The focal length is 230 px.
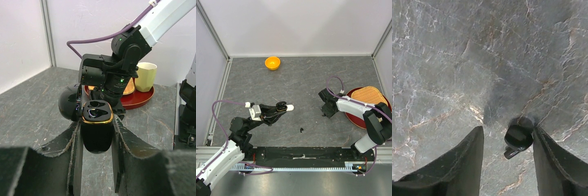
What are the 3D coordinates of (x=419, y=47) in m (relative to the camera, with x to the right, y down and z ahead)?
(-0.041, -0.030, 0.140)

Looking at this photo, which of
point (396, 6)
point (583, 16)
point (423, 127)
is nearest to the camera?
point (583, 16)

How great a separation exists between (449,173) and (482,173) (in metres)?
0.11

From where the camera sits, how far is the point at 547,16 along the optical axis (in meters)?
0.11

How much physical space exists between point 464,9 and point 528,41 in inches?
1.46

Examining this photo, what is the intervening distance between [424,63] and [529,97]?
0.219 feet

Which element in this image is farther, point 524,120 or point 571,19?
point 524,120

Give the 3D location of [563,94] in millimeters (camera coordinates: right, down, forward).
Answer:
(42, -2, 130)

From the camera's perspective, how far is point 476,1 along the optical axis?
0.12 metres

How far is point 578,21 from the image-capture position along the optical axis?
0.356 feet

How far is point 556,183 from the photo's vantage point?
0.07m

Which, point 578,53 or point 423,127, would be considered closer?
point 578,53

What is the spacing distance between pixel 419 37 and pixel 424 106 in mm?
49

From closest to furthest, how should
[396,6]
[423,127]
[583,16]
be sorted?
[583,16]
[396,6]
[423,127]

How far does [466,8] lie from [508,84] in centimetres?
4.7

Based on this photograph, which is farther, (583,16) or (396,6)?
(396,6)

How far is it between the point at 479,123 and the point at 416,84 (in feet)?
0.16

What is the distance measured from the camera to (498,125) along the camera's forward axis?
0.508ft

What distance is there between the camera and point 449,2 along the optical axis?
4.76 inches

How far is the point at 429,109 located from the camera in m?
0.16

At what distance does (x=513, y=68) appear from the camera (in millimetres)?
130

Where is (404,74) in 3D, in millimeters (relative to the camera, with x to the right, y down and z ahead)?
(-54, -15, 153)

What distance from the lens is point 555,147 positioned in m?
0.10
